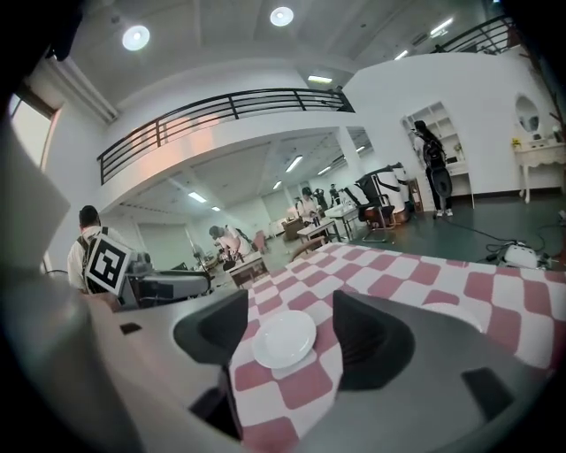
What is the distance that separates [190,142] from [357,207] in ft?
9.481

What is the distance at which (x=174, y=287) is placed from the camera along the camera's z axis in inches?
5.82

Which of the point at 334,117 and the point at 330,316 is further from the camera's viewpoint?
the point at 334,117

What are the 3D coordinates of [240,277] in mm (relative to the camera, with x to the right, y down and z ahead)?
(-849, 891, 2173)

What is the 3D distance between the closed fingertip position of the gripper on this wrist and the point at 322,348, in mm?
214

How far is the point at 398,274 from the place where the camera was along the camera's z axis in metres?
0.284

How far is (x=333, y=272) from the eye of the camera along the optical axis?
1.432 feet

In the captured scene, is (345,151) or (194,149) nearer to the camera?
(194,149)

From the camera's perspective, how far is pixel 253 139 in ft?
6.799

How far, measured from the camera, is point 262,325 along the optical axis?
0.306 m

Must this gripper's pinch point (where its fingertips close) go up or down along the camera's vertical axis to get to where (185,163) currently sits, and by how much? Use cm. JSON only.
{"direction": "up", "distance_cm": 109.5}

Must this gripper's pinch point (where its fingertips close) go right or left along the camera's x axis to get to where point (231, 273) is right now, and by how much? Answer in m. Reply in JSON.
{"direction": "left", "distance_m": 0.931}

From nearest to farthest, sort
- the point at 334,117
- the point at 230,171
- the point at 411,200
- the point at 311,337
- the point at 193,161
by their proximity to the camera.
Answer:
the point at 311,337 → the point at 193,161 → the point at 411,200 → the point at 334,117 → the point at 230,171

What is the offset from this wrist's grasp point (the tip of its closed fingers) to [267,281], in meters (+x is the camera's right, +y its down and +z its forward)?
(-0.087, 0.191, 0.453)

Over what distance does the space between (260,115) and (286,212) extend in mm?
3730

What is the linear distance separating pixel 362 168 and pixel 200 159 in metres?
3.370

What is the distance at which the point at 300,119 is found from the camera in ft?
7.453

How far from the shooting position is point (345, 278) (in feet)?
1.242

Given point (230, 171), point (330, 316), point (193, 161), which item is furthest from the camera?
point (230, 171)

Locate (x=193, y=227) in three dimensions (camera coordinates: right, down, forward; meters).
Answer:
(-3.668, 0.060, 4.500)

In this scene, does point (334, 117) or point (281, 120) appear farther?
point (334, 117)

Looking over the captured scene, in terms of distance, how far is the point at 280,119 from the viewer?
214.7 centimetres

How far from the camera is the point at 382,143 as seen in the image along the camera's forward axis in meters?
2.594

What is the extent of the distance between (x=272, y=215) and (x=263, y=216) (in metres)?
0.379

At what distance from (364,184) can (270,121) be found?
6.924 ft

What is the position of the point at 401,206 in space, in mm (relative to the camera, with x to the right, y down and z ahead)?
(2023, -353, 1968)

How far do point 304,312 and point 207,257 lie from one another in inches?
217.44
